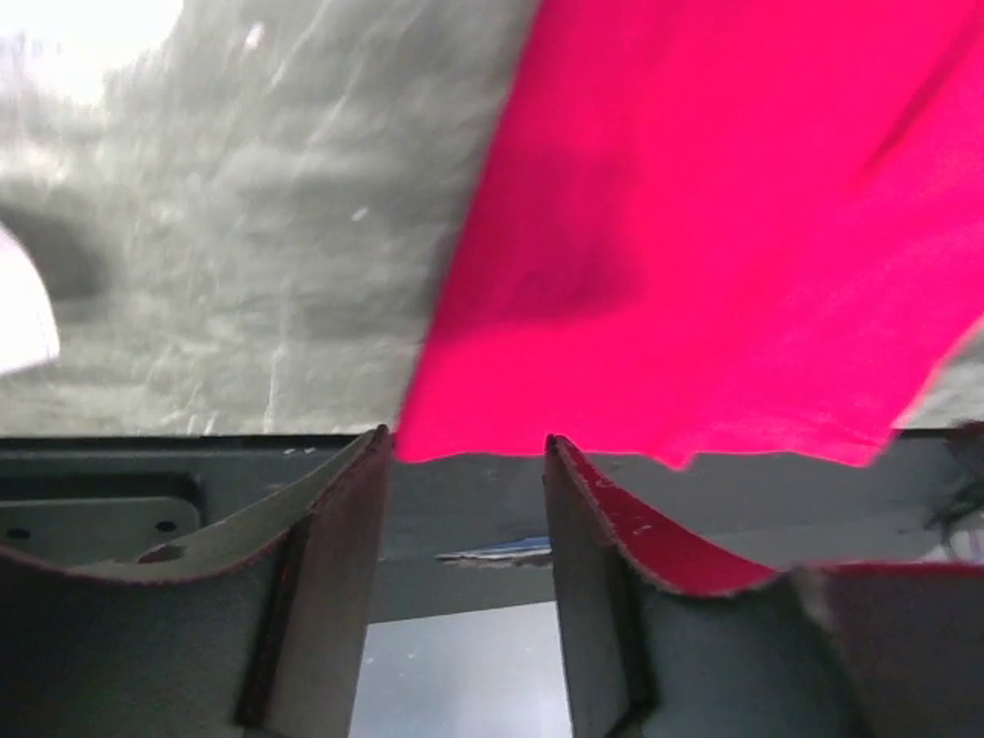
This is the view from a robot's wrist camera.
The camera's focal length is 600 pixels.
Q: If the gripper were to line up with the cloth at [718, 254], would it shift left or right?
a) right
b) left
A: a) right
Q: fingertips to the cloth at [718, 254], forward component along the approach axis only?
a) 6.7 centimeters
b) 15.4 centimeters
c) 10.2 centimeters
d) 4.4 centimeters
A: a) 6.7 centimeters
